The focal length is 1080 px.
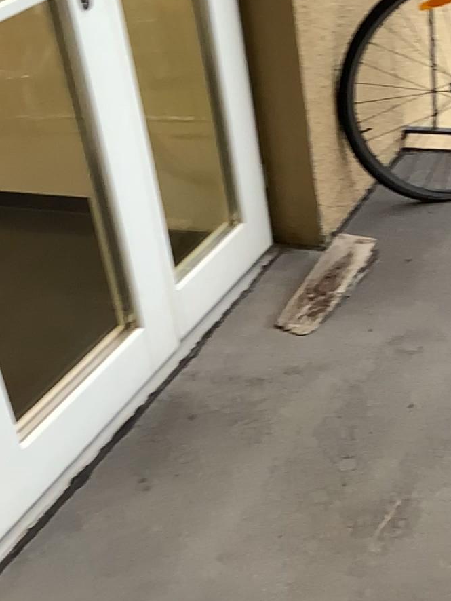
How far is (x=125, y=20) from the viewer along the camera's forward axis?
301 cm

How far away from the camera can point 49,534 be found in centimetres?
211

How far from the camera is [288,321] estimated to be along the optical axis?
8.73ft

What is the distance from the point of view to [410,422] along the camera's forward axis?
2244mm

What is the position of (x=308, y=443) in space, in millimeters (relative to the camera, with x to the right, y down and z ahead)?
(174, 297, 2241)

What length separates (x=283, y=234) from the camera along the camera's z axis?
2944mm

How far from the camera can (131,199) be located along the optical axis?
2.32 metres

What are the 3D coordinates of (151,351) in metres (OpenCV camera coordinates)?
(-0.17, 0.12, 2.48)

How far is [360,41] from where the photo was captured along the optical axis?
9.37ft

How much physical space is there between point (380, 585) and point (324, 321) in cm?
91

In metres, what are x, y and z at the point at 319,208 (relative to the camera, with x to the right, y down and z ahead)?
(0.26, -0.25, 2.96)

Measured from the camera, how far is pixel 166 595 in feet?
6.30

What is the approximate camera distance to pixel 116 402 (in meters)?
2.35
